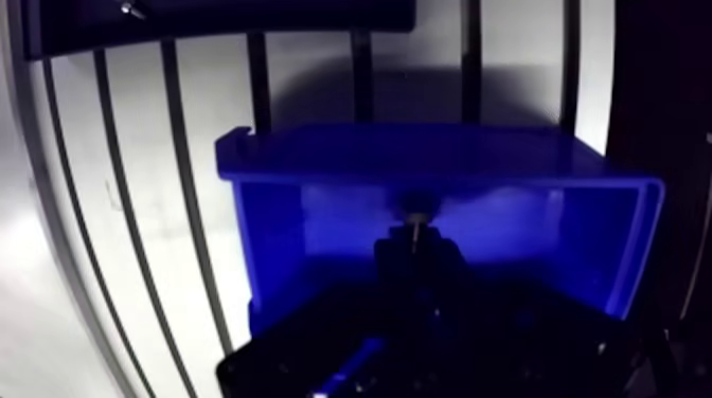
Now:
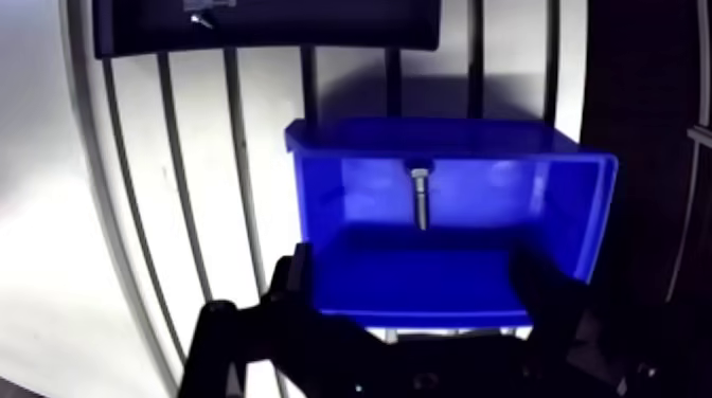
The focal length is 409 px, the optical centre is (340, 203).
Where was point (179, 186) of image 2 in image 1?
[124, 204]
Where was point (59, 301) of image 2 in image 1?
[23, 318]
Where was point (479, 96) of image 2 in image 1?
[476, 94]
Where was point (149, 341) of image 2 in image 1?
[111, 367]
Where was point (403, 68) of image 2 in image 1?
[375, 59]
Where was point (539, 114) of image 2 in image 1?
[555, 118]
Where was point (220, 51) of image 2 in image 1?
[157, 45]
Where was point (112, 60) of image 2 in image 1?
[51, 59]
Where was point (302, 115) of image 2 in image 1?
[250, 121]
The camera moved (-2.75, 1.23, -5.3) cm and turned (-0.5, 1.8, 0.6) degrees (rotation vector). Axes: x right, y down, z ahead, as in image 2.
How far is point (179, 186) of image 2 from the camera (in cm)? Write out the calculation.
In image 1: (124, 204)
Lens distortion: too large to triangulate
Depth by eye ≈ 28.1 cm
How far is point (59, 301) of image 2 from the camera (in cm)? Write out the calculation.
In image 1: (23, 318)
Lens distortion: too large to triangulate
Depth by eye ≈ 34.1 cm
